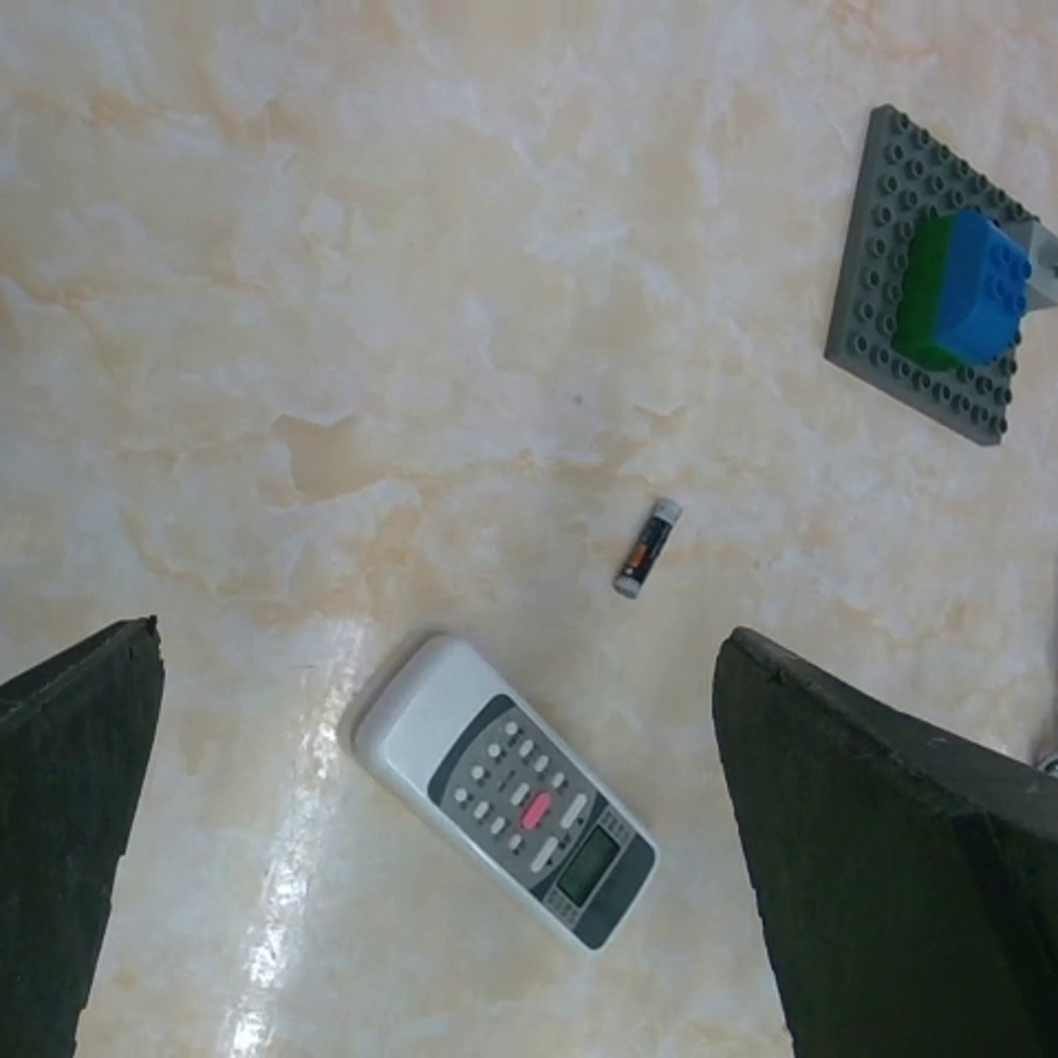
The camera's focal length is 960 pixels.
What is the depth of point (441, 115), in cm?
34.2
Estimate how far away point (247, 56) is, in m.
0.31
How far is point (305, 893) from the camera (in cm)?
31.5
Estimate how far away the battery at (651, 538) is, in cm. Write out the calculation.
Real size ≈ 4.3 cm
Edges: (622, 594), (671, 501)
Apparent size = sqrt((671 - 622)^2 + (594 - 501)^2) = 105 px
Distance from the camera = focal length * real size / apparent size = 960 * 4.3 / 105 = 39.3 cm
